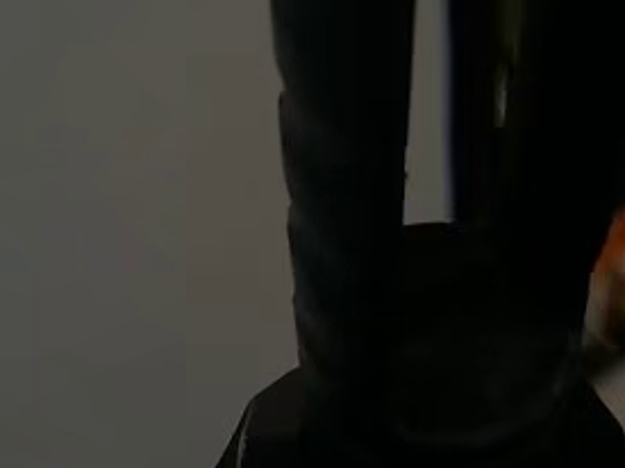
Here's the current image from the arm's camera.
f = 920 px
Q: camera to the spot at pixel (x=1, y=460) distance pls
Measure in m. Return JSON.
A: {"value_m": 0.492}
Q: How far back from the lens is the spot at pixel (x=367, y=160)? Measure in m. Return JSON.
A: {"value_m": 0.060}
Q: How far off is the spot at pixel (x=419, y=357) from the spot at pixel (x=157, y=51)? Measure in m. Return JSON.
A: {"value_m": 0.342}
Q: From the camera, how far is the spot at pixel (x=85, y=321)? Measure in m. Return JSON.
A: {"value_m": 0.463}
Q: How far is the spot at pixel (x=312, y=312) located from the spot at pixel (x=367, y=160)? Measure in m. Return JSON.
A: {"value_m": 0.015}
Q: How far off is the spot at pixel (x=157, y=51) from whoever took this picture? Measure in m. Return JSON.
A: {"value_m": 0.391}
